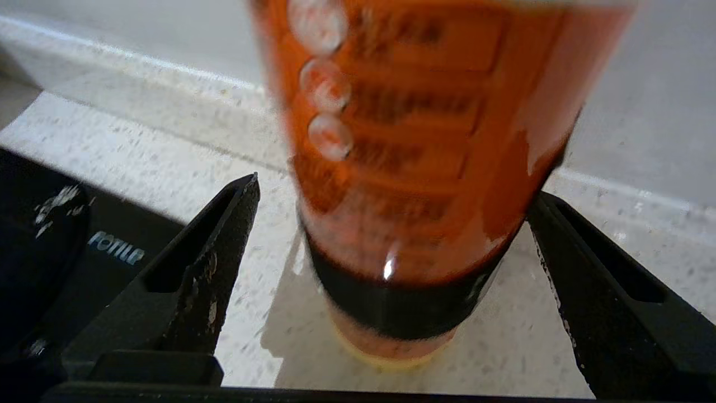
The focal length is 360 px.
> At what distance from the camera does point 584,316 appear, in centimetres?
8.9cm
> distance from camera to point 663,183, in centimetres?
13.9cm
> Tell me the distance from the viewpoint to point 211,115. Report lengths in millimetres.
204mm
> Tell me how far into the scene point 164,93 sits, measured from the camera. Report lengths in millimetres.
208mm
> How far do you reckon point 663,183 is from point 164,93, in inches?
9.7in
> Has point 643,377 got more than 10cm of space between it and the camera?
no
